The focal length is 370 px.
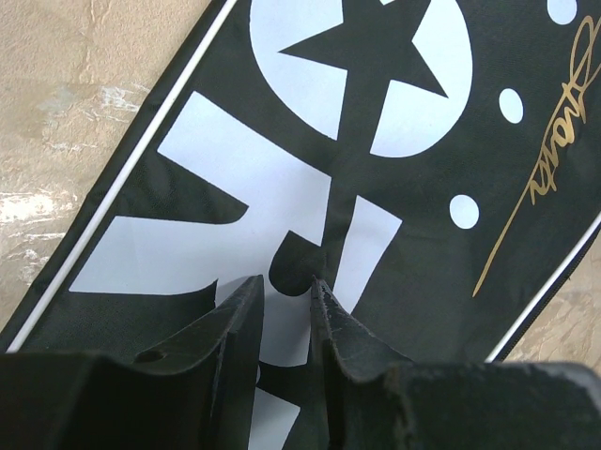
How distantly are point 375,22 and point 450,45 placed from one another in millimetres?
39

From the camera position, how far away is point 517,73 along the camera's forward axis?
184mm

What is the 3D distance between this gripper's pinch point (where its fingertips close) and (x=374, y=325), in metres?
0.05

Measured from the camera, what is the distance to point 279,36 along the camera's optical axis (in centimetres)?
15.3

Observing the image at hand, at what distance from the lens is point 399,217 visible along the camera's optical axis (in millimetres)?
167

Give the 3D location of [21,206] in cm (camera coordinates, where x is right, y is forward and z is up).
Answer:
(-10.8, 13.6, 0.8)

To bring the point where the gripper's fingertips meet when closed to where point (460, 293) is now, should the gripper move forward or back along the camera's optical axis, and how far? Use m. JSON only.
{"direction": "forward", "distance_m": 0.028}

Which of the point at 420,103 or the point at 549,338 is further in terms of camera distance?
the point at 549,338

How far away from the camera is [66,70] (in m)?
0.14

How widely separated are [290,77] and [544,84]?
13.5 centimetres

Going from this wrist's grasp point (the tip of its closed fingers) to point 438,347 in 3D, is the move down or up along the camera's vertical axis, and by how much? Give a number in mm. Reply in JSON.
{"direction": "down", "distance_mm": 33}

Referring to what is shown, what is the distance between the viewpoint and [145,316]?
0.14 m

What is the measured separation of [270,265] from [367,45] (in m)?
0.11

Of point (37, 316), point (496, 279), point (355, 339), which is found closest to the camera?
point (355, 339)

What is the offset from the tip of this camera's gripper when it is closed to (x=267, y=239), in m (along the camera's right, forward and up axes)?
(-0.008, 0.004, 0.020)

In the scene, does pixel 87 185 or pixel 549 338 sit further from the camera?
pixel 549 338

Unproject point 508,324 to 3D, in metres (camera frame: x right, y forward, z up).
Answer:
(0.105, 0.189, -0.050)

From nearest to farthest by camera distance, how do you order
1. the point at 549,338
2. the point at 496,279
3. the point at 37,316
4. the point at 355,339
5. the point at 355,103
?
the point at 355,339 → the point at 37,316 → the point at 355,103 → the point at 496,279 → the point at 549,338

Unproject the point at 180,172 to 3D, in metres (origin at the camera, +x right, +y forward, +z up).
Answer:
(-0.050, 0.144, 0.022)

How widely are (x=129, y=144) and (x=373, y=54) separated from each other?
11.1cm

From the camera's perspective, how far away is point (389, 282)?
0.17 metres

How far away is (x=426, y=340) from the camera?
17.4 centimetres

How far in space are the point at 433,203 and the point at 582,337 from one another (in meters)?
0.18

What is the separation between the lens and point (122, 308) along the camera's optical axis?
0.455 ft

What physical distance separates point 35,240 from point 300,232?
102mm

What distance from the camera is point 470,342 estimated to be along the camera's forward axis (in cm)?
18.2

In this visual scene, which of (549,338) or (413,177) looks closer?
(413,177)
